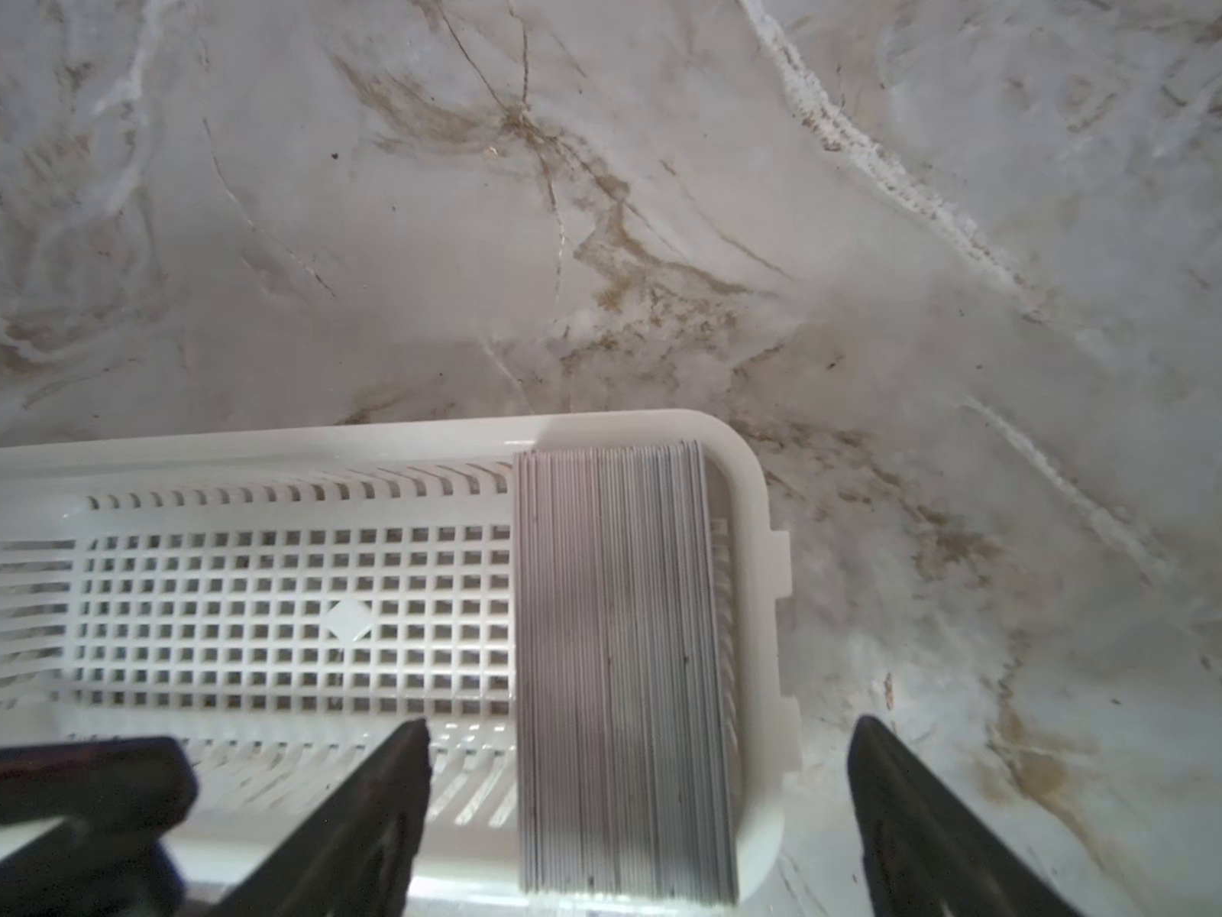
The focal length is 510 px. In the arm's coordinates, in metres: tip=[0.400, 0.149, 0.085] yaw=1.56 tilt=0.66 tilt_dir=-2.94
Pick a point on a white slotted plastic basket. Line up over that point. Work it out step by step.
White slotted plastic basket: pixel (246, 594)
Going straight down, the gripper lands at: (650, 732)
Error right in the picture ≈ -0.150 m
Error up in the picture ≈ 0.020 m
Picture right, in the arm's axes = (cos(yaw), sin(yaw)) = (cos(1.56), sin(1.56)) = (0.011, 1.000)
Picture up, in the arm's axes = (-sin(yaw), cos(yaw)) = (-1.000, 0.011)
Move = error right * picture right + error up * picture up = -0.150 * (0.011, 1.000) + 0.020 * (-1.000, 0.011) = (-0.022, -0.150) m
Target = tip + move = (0.400, 0.149) + (-0.022, -0.150) = (0.378, -0.001) m
Distance to move = sqrt((-0.022)^2 + (-0.150)^2) = 0.152 m
Lined up before the move (within 0.02 m)? 0.152 >= 0.02, so no
